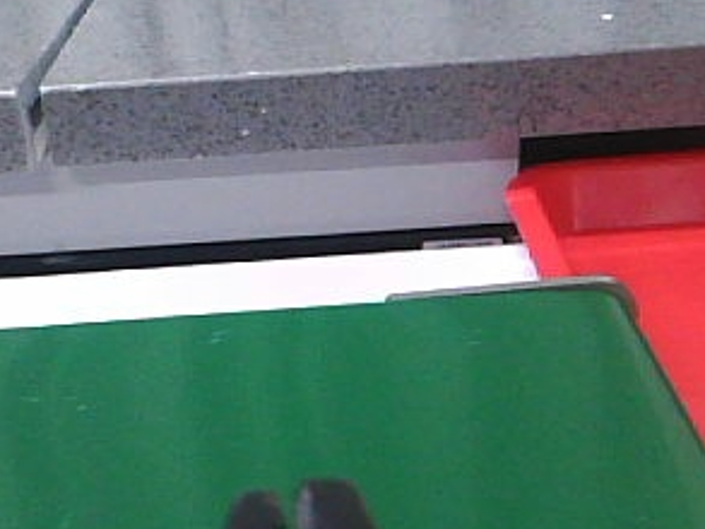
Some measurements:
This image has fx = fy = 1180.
Which one is farther, camera-wise: the surface at x=357, y=280 or the surface at x=638, y=347? -> the surface at x=357, y=280
I need to know: is the surface at x=215, y=224 over 10 inches from the camera? -> yes
the depth at the surface at x=181, y=498? -> ~11.9 inches
